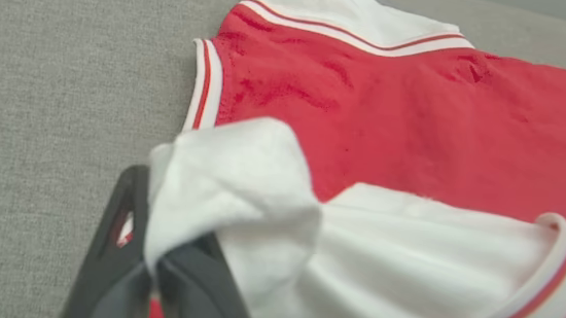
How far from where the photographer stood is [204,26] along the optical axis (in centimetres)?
32.5

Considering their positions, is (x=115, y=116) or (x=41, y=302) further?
(x=115, y=116)

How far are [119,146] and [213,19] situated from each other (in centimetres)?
13.3

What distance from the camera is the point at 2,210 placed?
195 mm

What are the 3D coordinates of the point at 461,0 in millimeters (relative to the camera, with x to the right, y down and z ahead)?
(159, -147, 519)

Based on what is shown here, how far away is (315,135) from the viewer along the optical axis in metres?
0.286

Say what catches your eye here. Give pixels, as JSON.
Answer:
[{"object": "white sleeve", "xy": [239, 196]}]

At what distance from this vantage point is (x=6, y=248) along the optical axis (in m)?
0.187

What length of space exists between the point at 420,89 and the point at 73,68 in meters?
0.209

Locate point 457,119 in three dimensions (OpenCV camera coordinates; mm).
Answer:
(100, -24, 338)

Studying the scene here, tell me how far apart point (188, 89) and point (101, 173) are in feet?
0.261

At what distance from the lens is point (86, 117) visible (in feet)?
0.793

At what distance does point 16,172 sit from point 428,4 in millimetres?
387

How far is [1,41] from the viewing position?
249 mm

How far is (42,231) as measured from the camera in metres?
0.198

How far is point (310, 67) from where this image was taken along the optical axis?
0.319m
